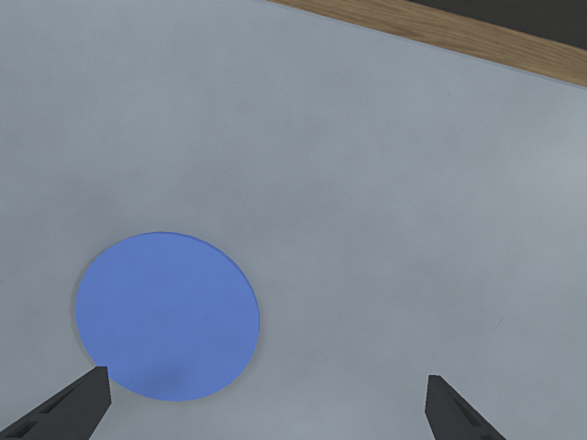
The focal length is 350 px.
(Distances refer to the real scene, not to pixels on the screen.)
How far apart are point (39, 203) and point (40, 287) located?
0.045 meters

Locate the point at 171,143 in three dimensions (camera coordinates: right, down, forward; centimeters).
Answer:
(-5.8, -3.6, 16.7)

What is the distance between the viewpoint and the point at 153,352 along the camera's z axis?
188mm

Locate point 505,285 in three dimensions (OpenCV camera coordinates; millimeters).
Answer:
(109, 34, 180)

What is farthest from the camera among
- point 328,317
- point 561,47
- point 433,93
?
point 561,47

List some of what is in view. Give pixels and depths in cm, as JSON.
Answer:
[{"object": "coaster", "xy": [168, 316], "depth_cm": 18.3}]

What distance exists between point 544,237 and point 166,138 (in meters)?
0.190

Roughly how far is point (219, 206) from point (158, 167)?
35 mm

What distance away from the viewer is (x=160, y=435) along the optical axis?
8.06 inches

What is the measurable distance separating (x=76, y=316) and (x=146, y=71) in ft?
0.424

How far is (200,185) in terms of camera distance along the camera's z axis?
17.1 centimetres

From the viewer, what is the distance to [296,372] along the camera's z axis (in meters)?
0.193

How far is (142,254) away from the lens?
0.576 feet

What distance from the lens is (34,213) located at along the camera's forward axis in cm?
17.6

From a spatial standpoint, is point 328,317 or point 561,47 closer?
point 328,317

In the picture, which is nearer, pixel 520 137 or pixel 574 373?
pixel 520 137

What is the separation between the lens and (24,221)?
17.7 centimetres

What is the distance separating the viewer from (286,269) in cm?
18.0
